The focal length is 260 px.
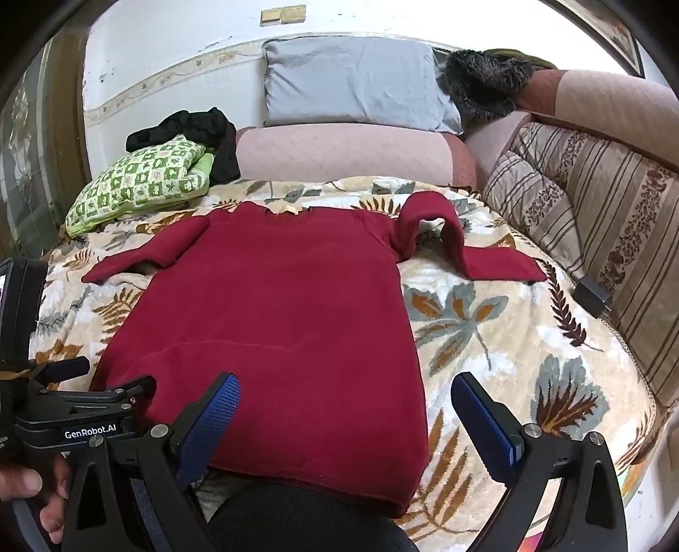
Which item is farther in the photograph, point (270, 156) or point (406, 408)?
point (270, 156)

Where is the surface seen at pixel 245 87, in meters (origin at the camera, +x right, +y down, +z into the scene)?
(-0.354, -0.787, 0.678)

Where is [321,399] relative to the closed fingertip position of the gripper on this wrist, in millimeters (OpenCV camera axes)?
(-16, 41, 68)

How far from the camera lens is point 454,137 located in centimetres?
67.7

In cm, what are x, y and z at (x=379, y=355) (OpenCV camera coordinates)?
(3.5, 5.0, 23.5)

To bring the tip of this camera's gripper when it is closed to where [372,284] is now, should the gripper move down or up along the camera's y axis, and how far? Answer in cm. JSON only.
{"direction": "up", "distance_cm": 5.7}

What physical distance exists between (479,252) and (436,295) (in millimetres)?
150

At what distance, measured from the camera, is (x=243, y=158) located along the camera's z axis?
2.048 ft

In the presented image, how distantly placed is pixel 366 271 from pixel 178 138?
73.4 centimetres

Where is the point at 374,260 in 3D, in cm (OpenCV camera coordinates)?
(4.7, -5.5, 35.8)

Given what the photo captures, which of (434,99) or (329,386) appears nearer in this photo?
(329,386)

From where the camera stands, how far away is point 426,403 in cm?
20.5

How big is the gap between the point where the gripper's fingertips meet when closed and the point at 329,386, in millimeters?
87

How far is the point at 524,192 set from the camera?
19.57 inches

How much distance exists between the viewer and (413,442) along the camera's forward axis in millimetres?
166

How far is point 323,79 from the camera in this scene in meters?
0.600

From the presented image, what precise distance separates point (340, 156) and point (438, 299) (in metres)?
0.514

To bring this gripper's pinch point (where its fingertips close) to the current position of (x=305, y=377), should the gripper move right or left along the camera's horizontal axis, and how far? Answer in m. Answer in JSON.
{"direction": "left", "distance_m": 0.031}

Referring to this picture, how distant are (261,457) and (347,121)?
843 millimetres

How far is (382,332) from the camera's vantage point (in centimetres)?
25.8

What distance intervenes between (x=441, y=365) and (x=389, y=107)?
0.777 metres

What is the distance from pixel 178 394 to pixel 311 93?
848 millimetres

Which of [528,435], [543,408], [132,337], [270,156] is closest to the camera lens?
[528,435]

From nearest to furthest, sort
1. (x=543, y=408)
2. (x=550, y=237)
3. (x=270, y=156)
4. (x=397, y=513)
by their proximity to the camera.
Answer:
(x=397, y=513) → (x=543, y=408) → (x=550, y=237) → (x=270, y=156)

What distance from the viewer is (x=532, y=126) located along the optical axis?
0.473m

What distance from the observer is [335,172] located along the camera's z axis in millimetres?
642

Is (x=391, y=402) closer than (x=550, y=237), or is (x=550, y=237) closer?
(x=391, y=402)
